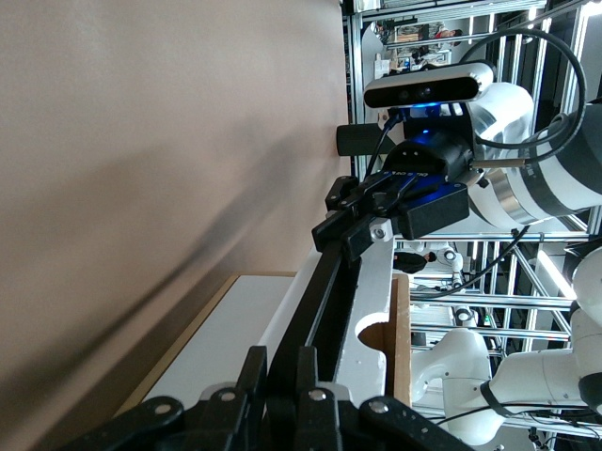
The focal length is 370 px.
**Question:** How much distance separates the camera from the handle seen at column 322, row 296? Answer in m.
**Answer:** 0.208 m, roughly.

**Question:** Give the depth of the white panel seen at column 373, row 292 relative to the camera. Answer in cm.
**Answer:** Around 25.3 cm.

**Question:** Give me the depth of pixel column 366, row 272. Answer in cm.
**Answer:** Estimated at 27.4 cm.

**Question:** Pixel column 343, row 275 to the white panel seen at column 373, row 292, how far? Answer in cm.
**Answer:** It's about 2.4 cm.

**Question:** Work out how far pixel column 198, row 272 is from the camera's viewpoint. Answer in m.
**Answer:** Its depth is about 0.378 m.

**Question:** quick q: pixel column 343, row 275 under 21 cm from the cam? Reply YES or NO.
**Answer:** NO.

